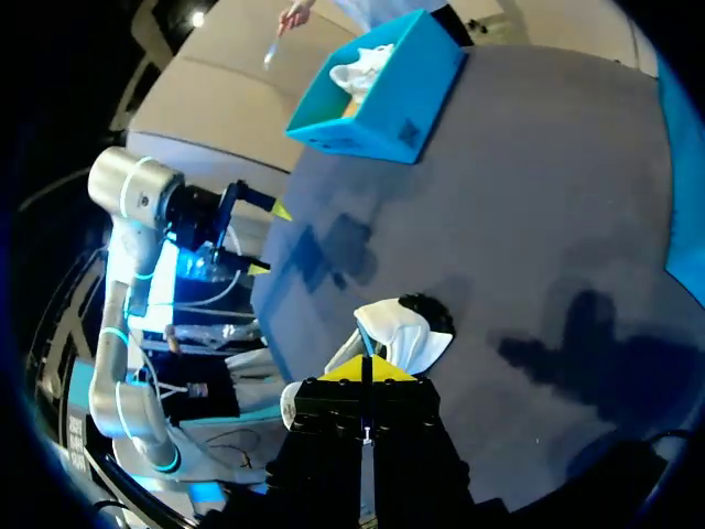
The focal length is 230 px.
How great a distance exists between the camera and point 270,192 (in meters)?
1.628

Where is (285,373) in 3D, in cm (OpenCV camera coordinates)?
(-24.0, 29.8, 60.1)

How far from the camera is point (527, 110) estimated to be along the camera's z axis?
0.213 metres

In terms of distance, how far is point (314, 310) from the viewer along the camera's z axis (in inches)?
20.44

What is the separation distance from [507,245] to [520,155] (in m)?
0.126

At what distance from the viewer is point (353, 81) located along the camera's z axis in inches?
15.57

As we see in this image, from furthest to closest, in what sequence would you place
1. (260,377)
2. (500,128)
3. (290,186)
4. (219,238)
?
(260,377) → (290,186) → (219,238) → (500,128)

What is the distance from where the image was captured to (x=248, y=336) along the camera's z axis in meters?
2.476

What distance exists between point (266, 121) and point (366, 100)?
62.81 inches

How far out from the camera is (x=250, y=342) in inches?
99.17

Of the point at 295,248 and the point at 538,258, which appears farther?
the point at 295,248

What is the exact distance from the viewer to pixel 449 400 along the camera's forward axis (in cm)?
26.1

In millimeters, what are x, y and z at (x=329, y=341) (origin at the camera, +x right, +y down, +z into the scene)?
(-79, 145, 462)

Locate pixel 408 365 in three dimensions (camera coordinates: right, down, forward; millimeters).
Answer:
(46, 108, 247)

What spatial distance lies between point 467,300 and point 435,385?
4.89 inches

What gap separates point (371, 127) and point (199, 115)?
1644mm

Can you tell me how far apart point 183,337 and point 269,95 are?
2.462 meters

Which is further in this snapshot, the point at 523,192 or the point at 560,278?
the point at 523,192

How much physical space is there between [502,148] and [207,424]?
2729mm

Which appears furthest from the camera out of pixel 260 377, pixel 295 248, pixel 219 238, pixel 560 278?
pixel 260 377

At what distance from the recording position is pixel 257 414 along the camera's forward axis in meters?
1.929

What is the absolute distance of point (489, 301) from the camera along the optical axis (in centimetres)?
24.9

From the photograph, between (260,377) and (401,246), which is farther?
(260,377)
